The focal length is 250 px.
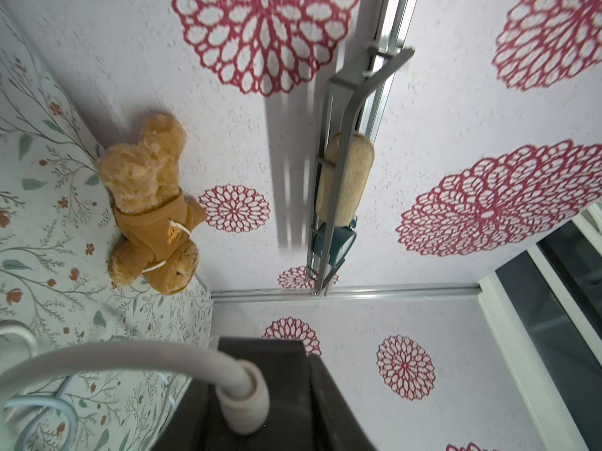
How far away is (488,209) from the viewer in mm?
627

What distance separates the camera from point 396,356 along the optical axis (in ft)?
2.868

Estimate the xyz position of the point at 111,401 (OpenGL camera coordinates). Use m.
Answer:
(-0.277, -0.243, -0.336)

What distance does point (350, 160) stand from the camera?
1.025 ft

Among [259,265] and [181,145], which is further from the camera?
[259,265]

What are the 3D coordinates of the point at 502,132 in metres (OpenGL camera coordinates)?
(0.321, 0.142, -0.456)

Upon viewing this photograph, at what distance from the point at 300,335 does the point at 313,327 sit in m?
0.050

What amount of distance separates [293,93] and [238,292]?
744 mm

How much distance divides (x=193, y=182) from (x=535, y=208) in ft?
2.451

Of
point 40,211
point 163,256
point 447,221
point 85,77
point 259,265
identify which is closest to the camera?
point 40,211

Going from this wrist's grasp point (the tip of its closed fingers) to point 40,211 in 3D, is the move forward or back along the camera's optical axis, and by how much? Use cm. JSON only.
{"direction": "forward", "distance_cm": 14.8}

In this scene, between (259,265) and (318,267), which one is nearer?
(318,267)

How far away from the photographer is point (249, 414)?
2.50 inches

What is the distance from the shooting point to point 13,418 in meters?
0.208

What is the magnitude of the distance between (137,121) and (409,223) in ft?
2.016

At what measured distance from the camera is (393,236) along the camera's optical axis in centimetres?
70.5

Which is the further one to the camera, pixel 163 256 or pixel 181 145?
pixel 163 256

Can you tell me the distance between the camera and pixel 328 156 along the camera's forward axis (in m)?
0.327

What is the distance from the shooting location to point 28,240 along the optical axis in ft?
0.751

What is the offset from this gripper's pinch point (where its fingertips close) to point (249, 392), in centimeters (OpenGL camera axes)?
(-0.1, 0.9, 3.0)

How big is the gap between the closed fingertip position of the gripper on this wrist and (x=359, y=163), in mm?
263

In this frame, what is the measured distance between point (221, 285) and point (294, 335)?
0.309 m

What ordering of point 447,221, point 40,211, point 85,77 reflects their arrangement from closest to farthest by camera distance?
point 40,211, point 85,77, point 447,221

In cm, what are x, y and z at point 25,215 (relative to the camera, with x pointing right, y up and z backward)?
(-28.8, 0.9, -22.6)

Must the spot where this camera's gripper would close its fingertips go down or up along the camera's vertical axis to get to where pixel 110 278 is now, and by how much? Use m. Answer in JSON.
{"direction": "down", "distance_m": 0.025}

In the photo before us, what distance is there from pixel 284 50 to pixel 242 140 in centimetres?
14.9

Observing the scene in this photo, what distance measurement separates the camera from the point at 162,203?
0.390 metres
